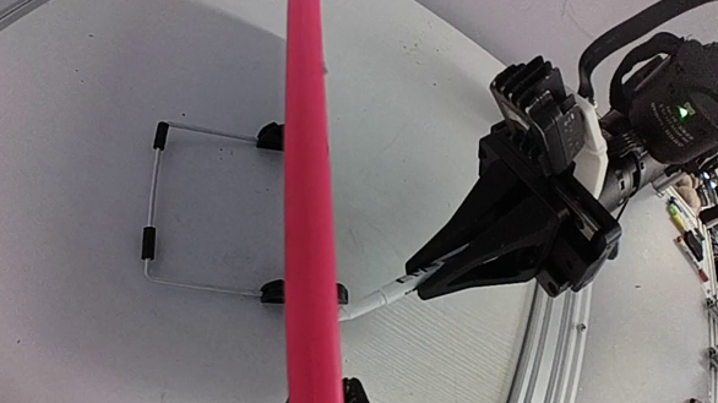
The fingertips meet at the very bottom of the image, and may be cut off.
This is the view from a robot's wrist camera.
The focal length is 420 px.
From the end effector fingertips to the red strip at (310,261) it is 2.3 in.
